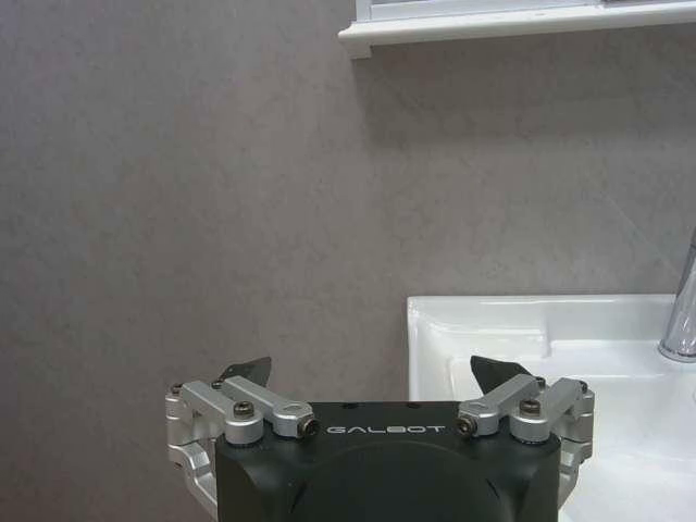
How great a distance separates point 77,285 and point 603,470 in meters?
0.884

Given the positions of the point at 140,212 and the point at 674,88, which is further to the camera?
the point at 140,212

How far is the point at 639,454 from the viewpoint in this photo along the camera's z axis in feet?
1.873

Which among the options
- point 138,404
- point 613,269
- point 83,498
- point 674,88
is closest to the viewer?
point 674,88

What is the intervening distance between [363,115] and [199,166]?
27.3 centimetres

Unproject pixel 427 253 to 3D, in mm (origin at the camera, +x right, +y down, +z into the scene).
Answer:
(124, -19, 683)

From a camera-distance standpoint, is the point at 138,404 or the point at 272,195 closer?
the point at 272,195

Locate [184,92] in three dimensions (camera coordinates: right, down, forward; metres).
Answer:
(-0.252, -0.264, 0.650)

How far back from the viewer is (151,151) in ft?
2.244

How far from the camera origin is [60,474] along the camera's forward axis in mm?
922

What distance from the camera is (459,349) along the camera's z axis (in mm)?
646

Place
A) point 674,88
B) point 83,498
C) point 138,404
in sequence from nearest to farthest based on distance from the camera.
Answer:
1. point 674,88
2. point 138,404
3. point 83,498

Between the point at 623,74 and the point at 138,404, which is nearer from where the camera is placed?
the point at 623,74

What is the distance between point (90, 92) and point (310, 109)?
13.87 inches

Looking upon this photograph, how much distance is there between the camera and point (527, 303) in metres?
0.664

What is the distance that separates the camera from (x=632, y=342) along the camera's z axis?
2.132 feet

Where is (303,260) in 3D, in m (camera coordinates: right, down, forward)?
(-0.076, -0.009, 0.710)

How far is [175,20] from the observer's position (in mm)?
620

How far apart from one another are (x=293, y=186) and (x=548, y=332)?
0.458 m

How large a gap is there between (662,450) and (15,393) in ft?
3.745

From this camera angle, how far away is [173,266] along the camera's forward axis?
29.20 inches

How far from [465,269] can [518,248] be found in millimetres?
85

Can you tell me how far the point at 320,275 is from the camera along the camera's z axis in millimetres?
715
